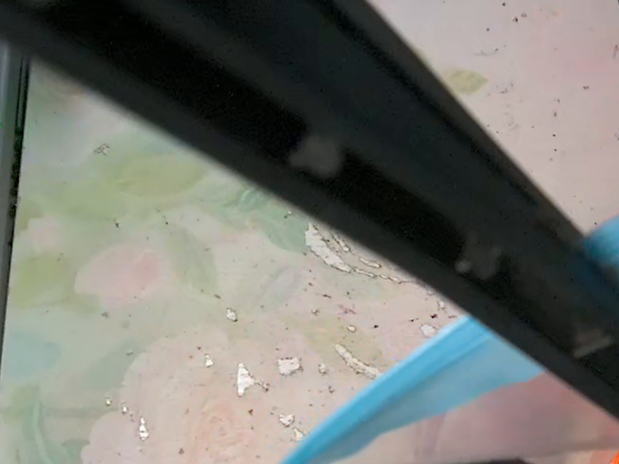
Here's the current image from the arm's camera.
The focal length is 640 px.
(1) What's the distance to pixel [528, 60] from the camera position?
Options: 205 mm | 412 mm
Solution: 412 mm
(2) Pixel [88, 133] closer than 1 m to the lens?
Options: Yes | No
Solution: Yes
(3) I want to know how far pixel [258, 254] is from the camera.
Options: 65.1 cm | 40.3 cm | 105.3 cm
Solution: 40.3 cm
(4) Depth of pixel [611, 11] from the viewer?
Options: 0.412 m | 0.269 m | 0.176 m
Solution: 0.412 m
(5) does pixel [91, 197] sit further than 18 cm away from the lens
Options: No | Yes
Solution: Yes
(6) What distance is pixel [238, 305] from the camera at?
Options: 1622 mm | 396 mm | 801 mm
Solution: 396 mm
